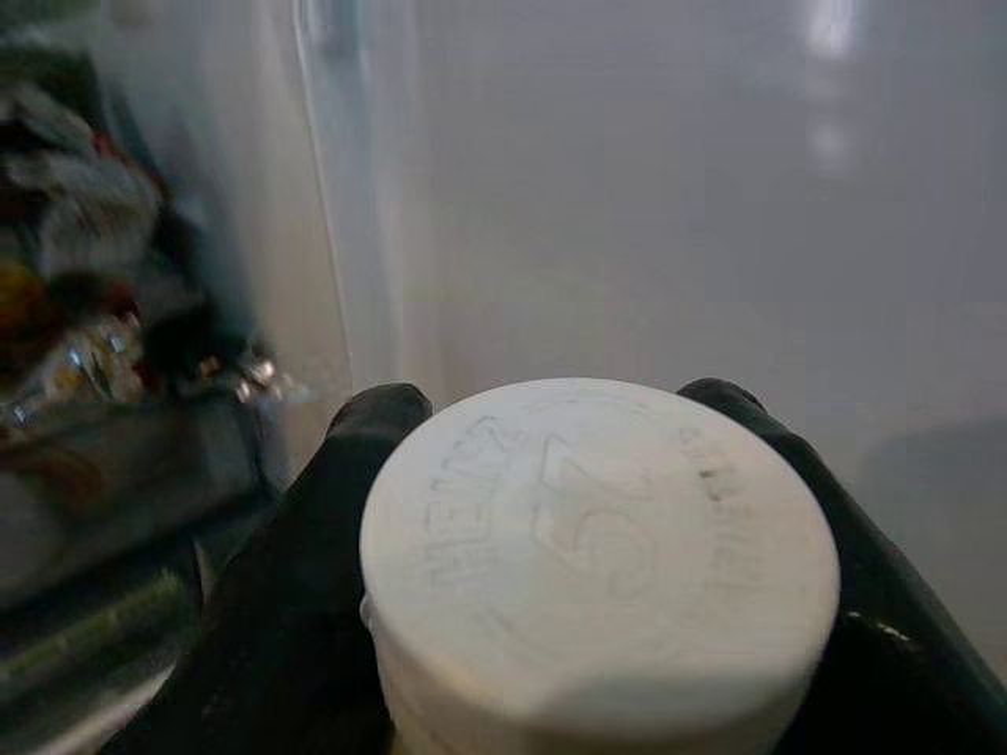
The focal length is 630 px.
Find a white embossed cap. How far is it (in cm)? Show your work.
Position in the image: (600, 567)
Opposite edges: (364, 567), (836, 567)
Span in the image = 836 - 364 = 472 px
Physical span ~ 4.1 cm
Depth = focal length * physical span / span in the image = 630 * 4.1 / 472 = 5.5 cm
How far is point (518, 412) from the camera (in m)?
0.07
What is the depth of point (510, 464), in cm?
6.1
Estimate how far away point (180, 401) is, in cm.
45.0
